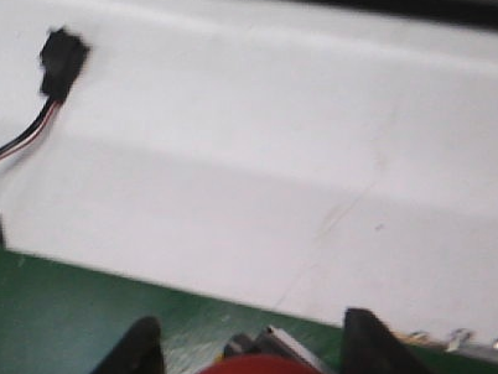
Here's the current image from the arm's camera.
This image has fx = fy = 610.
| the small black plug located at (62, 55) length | 0.037 m |
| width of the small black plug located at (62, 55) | 0.022 m |
